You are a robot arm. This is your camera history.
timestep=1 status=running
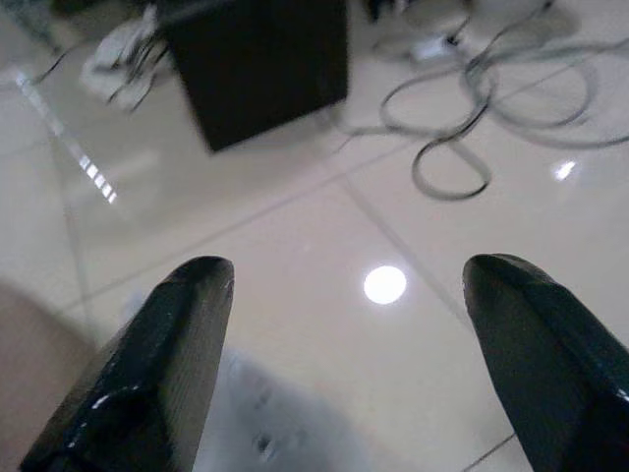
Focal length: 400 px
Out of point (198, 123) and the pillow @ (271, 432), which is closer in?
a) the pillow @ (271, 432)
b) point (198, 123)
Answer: a) the pillow @ (271, 432)
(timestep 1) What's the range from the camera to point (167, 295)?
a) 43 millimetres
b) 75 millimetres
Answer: b) 75 millimetres
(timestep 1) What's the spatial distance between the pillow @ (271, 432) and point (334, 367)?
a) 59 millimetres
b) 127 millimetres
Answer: b) 127 millimetres
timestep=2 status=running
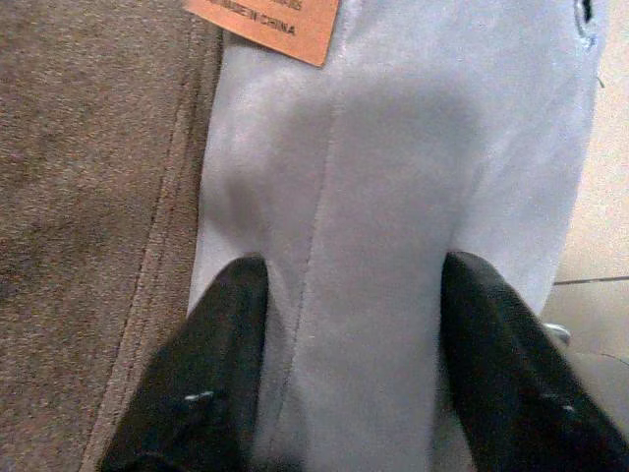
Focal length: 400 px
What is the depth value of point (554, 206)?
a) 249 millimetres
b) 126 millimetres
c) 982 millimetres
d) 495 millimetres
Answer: b) 126 millimetres
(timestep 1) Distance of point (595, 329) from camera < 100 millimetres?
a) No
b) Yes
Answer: b) Yes
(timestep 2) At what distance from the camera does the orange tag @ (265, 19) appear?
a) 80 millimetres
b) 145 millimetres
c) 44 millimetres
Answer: a) 80 millimetres
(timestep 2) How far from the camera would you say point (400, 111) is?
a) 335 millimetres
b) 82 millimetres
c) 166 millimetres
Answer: b) 82 millimetres
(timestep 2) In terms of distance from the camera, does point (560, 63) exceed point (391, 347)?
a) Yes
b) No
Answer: a) Yes
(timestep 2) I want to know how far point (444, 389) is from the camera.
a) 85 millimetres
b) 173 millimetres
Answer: a) 85 millimetres
